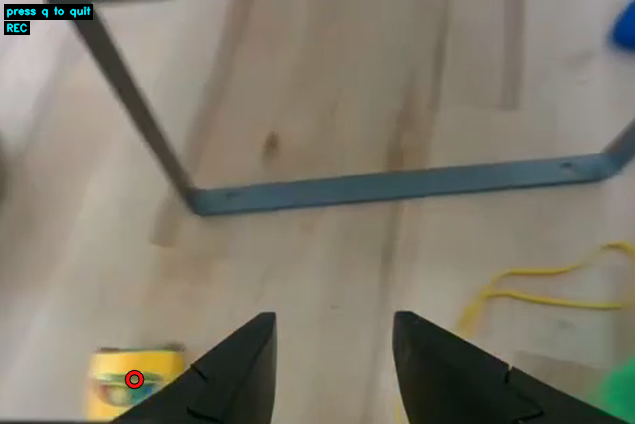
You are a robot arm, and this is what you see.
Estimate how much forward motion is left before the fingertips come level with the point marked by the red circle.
Still 0.061m.
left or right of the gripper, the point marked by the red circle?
The answer is left.
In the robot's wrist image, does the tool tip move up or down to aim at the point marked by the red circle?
Head down to aim at the point marked by the red circle.
